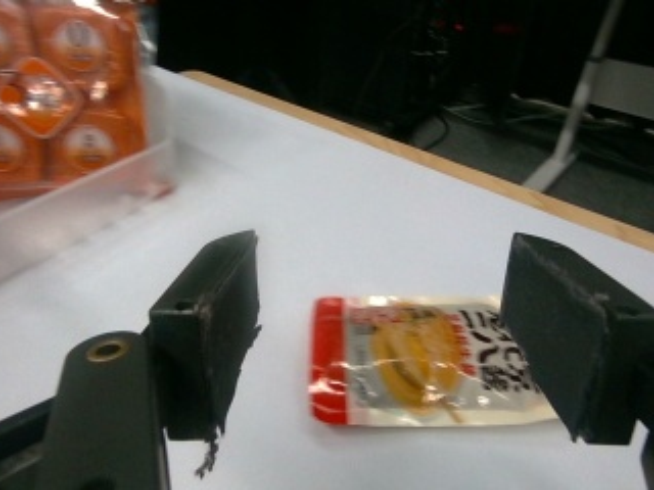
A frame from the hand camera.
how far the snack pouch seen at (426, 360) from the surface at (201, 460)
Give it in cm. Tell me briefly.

Around 12.8 centimeters, point to point.

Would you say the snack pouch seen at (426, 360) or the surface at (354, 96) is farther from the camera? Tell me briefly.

I'd go with the surface at (354, 96).

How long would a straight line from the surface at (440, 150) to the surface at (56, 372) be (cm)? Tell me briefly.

Around 162.6 centimeters, point to point.

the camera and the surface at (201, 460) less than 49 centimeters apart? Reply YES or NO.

YES

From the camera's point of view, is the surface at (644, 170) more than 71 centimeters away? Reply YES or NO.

YES

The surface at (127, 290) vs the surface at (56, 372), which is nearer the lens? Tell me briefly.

The surface at (56, 372), it seems.

